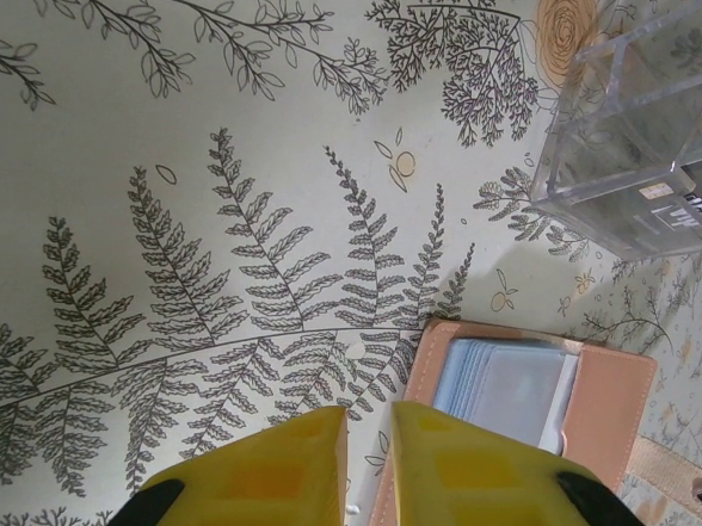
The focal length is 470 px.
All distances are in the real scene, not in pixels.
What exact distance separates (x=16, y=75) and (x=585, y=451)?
25.1 centimetres

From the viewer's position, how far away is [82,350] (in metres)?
0.098

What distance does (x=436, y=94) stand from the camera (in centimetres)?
13.9

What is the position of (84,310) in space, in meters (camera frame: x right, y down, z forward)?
(-0.055, 0.010, 0.097)

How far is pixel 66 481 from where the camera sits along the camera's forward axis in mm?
102

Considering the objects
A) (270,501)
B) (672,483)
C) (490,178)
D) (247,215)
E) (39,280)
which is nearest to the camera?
(270,501)

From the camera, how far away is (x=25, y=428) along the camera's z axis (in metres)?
0.095

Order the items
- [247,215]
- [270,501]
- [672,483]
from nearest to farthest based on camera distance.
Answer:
[270,501] → [247,215] → [672,483]

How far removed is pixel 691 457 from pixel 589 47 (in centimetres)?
39.1

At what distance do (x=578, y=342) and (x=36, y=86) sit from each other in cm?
21.0

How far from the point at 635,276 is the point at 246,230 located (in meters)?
0.226

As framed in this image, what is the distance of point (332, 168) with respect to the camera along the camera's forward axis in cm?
12.4

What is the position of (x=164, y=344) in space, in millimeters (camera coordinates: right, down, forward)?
(-43, 19, 108)

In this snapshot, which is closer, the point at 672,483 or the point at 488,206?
the point at 488,206

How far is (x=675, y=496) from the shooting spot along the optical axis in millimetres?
218

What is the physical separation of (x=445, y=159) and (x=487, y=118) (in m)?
0.023

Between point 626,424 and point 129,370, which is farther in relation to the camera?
point 626,424

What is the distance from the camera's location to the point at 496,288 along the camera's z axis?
6.96 inches

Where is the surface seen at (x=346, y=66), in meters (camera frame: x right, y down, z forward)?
(-0.001, -0.051, 0.119)

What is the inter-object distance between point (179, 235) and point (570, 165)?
149 mm

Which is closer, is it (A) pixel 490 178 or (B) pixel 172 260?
(B) pixel 172 260

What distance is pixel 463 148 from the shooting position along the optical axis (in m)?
0.150

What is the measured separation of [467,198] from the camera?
0.157m
